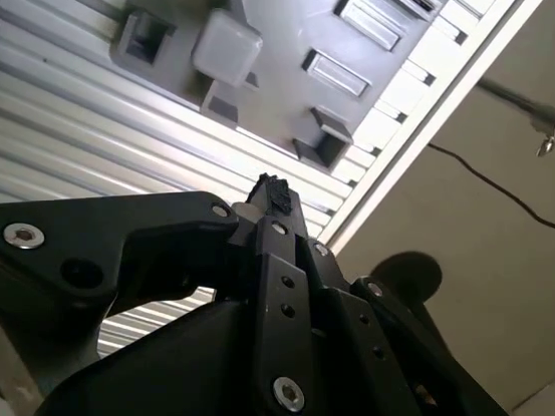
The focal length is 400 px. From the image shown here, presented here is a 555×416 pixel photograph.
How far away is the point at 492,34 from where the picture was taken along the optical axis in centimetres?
34.7

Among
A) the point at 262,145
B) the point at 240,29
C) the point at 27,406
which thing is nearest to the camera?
the point at 27,406

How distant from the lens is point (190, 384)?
0.208 feet

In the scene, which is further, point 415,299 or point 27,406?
point 415,299

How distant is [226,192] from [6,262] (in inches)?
13.36

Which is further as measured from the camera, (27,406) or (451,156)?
(451,156)

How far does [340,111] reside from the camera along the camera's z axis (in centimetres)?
35.9

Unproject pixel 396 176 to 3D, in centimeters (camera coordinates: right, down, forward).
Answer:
(12.2, -3.2, 41.3)

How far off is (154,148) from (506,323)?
6.739 feet

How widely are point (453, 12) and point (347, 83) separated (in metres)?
0.101

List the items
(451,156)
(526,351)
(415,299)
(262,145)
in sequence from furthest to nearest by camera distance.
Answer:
(526,351) → (415,299) → (451,156) → (262,145)

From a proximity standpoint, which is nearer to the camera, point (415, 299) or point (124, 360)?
point (124, 360)

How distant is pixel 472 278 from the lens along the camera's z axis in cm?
169.4

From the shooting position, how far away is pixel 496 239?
62.18 inches

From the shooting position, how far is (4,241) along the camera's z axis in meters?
0.065

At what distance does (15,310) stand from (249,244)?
0.197 ft

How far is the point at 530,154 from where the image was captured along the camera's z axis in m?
1.376

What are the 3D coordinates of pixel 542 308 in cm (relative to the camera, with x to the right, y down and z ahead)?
(123.4, 46.8, 187.3)

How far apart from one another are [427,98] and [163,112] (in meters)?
0.240

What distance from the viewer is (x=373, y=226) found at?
145.6cm

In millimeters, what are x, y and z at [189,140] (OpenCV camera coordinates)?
(-82, -62, 365)

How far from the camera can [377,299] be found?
0.109 m

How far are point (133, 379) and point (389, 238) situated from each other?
1511 mm
